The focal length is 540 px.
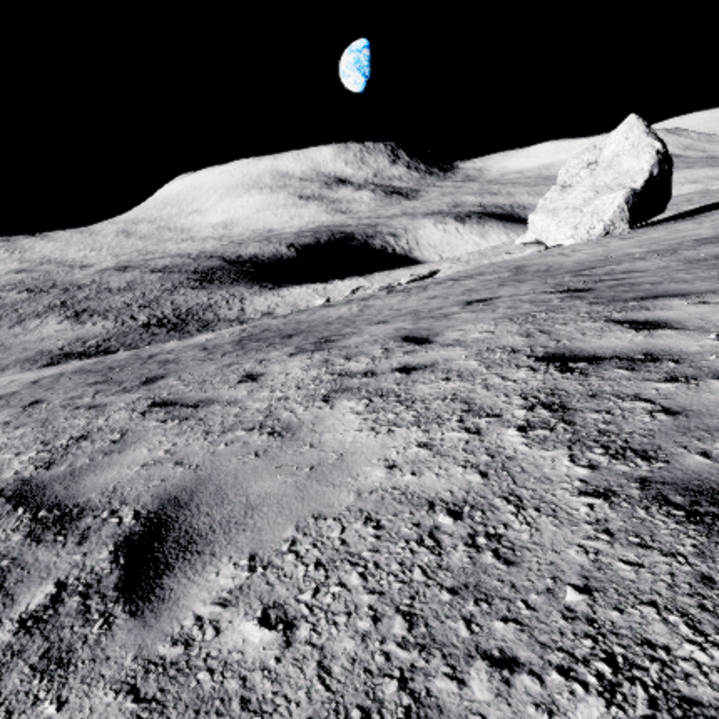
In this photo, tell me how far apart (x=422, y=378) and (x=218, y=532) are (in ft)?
7.50

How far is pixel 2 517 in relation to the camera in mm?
3290

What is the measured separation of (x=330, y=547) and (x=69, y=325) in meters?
74.7

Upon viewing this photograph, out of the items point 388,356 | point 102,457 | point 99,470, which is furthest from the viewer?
point 388,356

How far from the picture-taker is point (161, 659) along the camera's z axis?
5.85 ft

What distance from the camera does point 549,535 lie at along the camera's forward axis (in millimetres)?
2031

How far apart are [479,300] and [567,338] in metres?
5.47

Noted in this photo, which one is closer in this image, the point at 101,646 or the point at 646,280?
the point at 101,646

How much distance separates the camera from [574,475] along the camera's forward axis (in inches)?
95.0

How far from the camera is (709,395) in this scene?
297cm

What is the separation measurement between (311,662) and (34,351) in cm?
6025

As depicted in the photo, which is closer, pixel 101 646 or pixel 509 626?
pixel 509 626

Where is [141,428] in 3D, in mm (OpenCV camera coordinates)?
(-1994, 624, 4885)

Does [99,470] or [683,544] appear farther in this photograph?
[99,470]

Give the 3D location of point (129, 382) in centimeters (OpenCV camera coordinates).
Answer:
(-359, 34, 829)

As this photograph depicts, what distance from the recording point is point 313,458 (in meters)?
3.25

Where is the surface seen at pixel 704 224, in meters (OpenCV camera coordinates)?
(9.59, -3.77, 14.89)

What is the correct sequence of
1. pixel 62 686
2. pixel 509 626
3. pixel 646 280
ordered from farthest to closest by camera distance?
pixel 646 280
pixel 62 686
pixel 509 626

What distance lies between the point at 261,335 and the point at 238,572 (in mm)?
11593

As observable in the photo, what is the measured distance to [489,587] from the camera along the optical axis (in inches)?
71.8

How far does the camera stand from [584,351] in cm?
416

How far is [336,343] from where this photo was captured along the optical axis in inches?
298

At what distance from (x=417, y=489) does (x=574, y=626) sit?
1.02m
